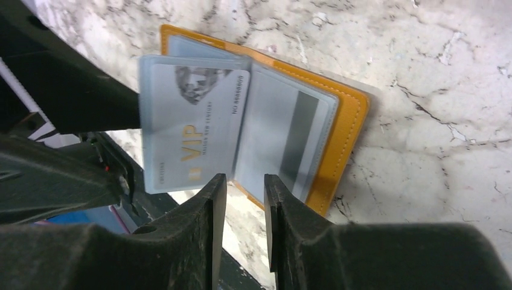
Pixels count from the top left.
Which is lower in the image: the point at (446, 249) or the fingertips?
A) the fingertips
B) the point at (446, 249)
B
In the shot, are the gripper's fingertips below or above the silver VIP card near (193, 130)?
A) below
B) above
A
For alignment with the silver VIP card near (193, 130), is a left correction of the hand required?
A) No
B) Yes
B
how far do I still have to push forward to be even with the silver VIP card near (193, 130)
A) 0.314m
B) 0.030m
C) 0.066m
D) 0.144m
B
